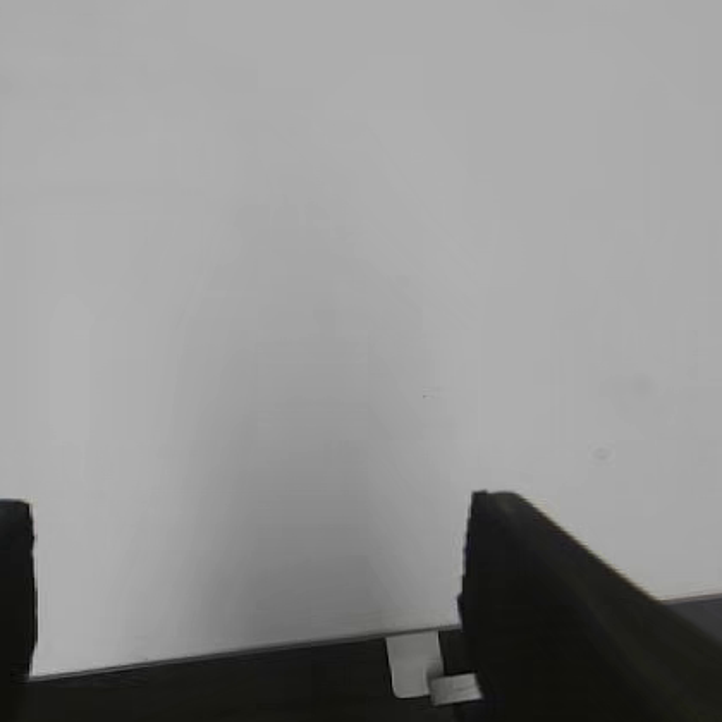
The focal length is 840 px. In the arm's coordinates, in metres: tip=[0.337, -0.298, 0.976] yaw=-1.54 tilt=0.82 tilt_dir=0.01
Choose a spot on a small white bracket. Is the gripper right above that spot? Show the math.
Small white bracket: pixel (420, 664)
Where the gripper would land: (234, 665)
Gap right in the picture ~ 0.078 m
Gap up in the picture ~ 0.003 m
Picture right, in the arm's axes = (cos(yaw), sin(yaw)) = (cos(-1.54), sin(-1.54)) = (0.031, -1.000)
Picture up, in the arm's axes = (-sin(yaw), cos(yaw)) = (1.000, 0.031)
Move = gap right * picture right + gap up * picture up = 0.078 * (0.031, -1.000) + 0.003 * (1.000, 0.031) = (0.005, -0.078) m
Target = tip + move = (0.337, -0.298) + (0.005, -0.078) = (0.342, -0.376) m
Distance to move = sqrt(0.005**2 + (-0.078)**2) = 0.078 m
Lined up (within 0.02 m)? 0.078 >= 0.02, so no
